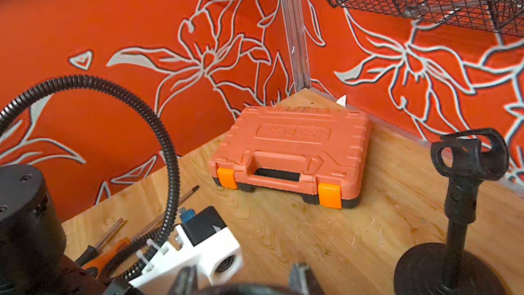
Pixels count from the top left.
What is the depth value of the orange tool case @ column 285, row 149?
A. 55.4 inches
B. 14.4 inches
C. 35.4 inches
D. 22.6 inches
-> D. 22.6 inches
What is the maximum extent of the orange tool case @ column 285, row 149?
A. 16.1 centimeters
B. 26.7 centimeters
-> B. 26.7 centimeters
